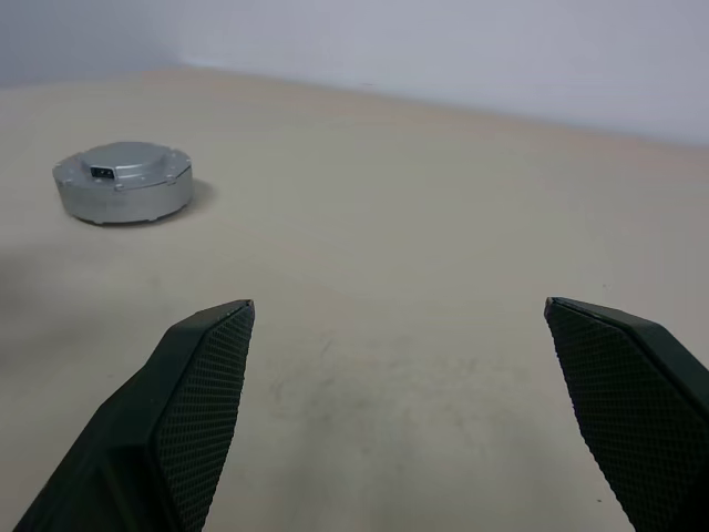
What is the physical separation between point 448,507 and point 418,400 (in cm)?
4.7

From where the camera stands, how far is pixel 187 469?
6.7cm

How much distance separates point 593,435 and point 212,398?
2.81 inches

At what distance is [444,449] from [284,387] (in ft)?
0.23

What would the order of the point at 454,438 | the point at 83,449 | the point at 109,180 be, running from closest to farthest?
the point at 83,449, the point at 454,438, the point at 109,180

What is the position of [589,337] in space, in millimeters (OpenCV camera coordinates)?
(47, 14, 85)

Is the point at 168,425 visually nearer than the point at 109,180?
Yes

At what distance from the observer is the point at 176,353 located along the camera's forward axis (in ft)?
0.23

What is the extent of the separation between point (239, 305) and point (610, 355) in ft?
0.24

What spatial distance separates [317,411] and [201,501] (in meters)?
0.11

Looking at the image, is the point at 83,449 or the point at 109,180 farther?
the point at 109,180

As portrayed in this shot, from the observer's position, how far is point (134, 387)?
2.55 inches

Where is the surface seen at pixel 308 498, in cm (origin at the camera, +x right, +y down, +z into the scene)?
(-1.3, 7.8, 14.7)

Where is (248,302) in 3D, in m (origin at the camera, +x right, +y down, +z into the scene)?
(-0.023, 0.008, 0.102)

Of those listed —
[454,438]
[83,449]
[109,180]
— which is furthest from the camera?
[109,180]

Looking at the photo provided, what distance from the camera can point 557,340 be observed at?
9.7 centimetres

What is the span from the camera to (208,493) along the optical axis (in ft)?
0.24

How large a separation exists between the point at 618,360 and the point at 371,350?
0.14m

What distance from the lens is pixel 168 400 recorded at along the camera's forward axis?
0.06m

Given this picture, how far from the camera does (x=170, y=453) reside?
0.202ft

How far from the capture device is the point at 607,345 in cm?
7.9

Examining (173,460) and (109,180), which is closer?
(173,460)

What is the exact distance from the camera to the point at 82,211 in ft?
0.94
